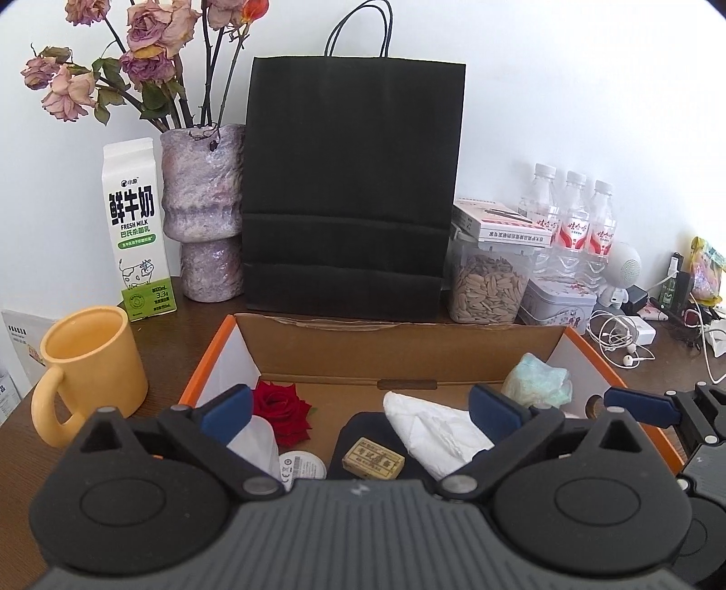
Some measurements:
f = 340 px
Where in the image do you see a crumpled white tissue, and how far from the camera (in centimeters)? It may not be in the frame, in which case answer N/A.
(435, 431), 19.9cm
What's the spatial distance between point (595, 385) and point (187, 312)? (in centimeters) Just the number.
48.3
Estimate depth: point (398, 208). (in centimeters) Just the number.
38.1
